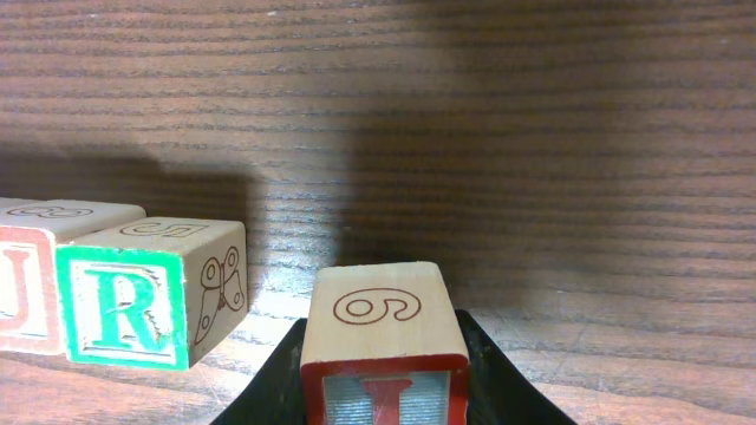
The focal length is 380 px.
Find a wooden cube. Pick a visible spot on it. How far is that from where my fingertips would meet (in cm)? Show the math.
Where the fingertips would meet: pixel (373, 351), depth ≈ 9.5 cm
Wooden cube: pixel (384, 365), depth ≈ 6.7 cm
Ahead = object depth - fingertip depth = 6.7 - 9.5 = -2.8 cm
Right of the fingertips ≈ 0.2 cm
Down from the fingertips ≈ -0.8 cm
Straight-line distance = √(ahead² + right² + down²) = √((-2.8)² + 0.2² + (-0.8)²) = 2.9 cm
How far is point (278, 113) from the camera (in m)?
0.101
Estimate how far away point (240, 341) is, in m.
0.115
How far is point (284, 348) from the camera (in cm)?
7.4
